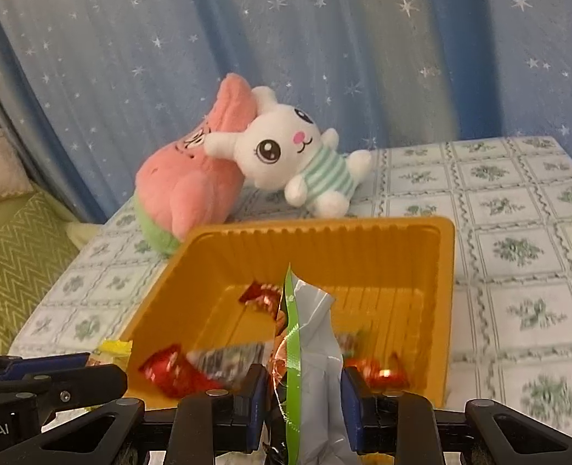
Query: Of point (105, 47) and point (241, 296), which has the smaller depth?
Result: point (241, 296)
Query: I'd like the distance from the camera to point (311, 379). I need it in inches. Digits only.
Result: 4.9
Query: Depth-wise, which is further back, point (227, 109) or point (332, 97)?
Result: point (332, 97)
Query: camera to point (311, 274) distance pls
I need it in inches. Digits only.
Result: 15.8
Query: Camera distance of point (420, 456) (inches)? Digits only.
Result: 2.5
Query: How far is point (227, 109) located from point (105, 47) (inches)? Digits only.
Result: 24.5
